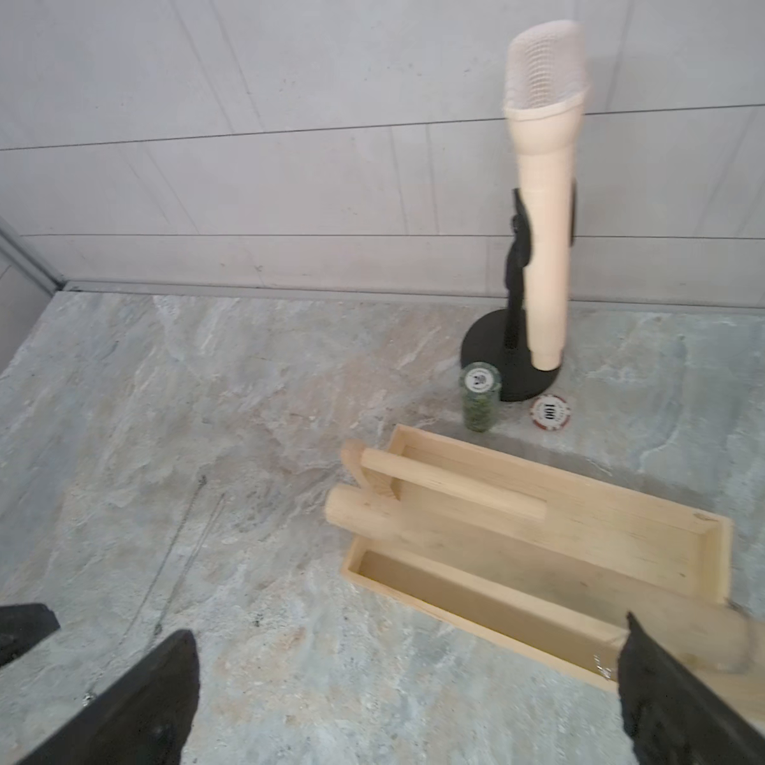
### A graduated filter darkens the photo progressively toward its top edge. Which of the cream microphone or the red-white chip @ <551, 410> gets darkened more?
the cream microphone

### If one sentence says the cream microphone is not left of centre and another says the cream microphone is not right of centre, which sentence is wrong, the second or the first?
the second

### If y counts upward from the bottom of the image, does max(y of the red-white chip @ <551, 410>, y of the cream microphone) equal the y of the red-white chip @ <551, 410>?
no

### Swiping the cream microphone toward the gripper: left or right, from the camera's view?
left

